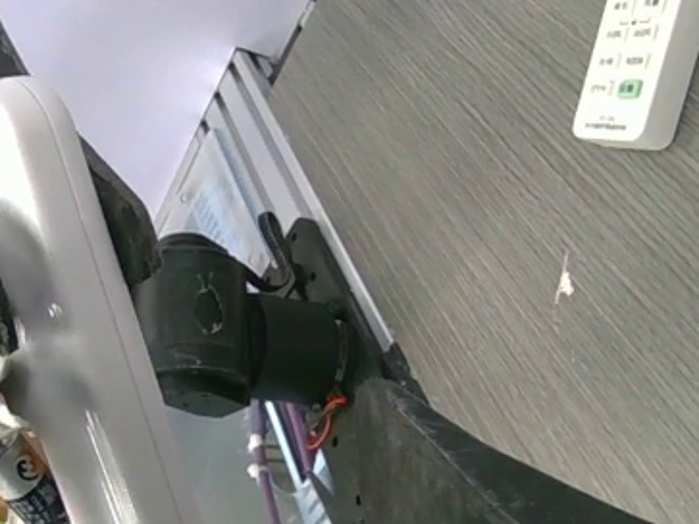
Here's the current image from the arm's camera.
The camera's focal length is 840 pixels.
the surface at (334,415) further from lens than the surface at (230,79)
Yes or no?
no
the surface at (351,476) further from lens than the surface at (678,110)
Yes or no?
yes
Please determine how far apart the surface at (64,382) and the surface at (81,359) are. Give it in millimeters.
6
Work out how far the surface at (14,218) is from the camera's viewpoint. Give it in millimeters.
124
